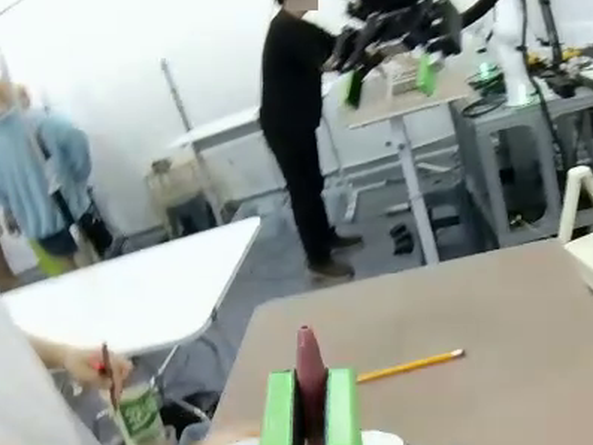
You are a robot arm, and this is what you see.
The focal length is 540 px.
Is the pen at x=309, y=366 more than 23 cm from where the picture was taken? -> Nope.
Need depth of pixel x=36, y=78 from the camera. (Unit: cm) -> Around 463.3 cm.
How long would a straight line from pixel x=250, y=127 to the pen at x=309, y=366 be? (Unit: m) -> Around 3.637 m.
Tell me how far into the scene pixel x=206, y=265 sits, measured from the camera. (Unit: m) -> Around 1.375 m.
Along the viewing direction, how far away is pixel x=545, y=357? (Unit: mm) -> Around 665 mm.
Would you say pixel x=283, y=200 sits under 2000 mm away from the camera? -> Nope.
